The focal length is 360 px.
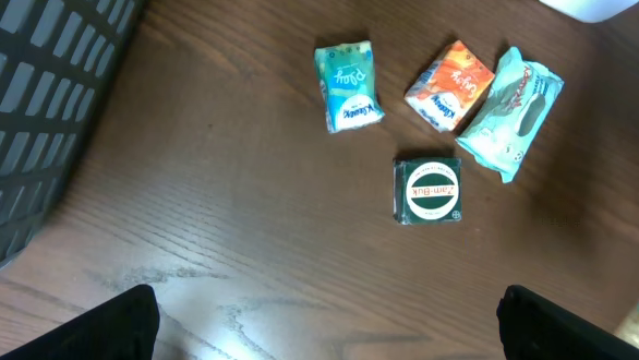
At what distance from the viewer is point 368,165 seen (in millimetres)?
355

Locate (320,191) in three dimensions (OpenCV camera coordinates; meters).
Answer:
(0.001, 0.011, 0.348)

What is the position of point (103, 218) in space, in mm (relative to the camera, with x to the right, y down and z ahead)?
(-193, 35, 318)

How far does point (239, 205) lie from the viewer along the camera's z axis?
1.104 ft

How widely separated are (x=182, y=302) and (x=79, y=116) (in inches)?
7.24

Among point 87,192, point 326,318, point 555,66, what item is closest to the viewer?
point 87,192

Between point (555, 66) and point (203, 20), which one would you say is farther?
point (555, 66)

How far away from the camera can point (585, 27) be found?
0.387 metres

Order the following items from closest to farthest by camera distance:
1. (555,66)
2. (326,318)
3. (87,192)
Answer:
(87,192) → (326,318) → (555,66)

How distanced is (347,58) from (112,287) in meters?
0.295

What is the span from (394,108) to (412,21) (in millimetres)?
90

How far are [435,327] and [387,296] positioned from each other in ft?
0.223

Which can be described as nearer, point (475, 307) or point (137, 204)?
point (137, 204)

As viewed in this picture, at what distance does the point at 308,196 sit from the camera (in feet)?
1.137

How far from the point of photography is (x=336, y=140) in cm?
34.8

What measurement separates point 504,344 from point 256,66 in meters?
0.303

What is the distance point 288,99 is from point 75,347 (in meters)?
0.290

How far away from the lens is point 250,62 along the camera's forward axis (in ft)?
1.084

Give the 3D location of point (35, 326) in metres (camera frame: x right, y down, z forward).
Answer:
(-0.251, 0.130, 0.314)

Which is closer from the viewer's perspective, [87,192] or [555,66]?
[87,192]

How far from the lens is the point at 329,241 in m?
0.353

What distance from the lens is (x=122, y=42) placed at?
0.920ft

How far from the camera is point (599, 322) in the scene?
16.22 inches
